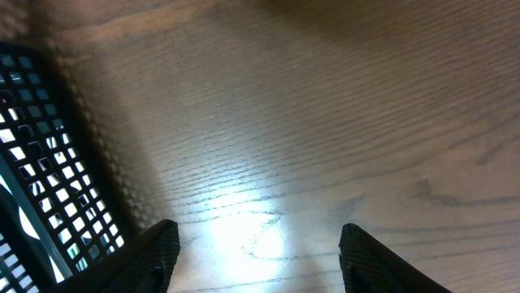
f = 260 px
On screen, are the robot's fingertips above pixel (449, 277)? yes
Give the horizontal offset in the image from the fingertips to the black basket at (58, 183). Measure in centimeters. left by 14.2 cm
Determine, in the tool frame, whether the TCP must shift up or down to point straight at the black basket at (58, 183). down
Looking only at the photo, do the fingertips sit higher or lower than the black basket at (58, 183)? lower
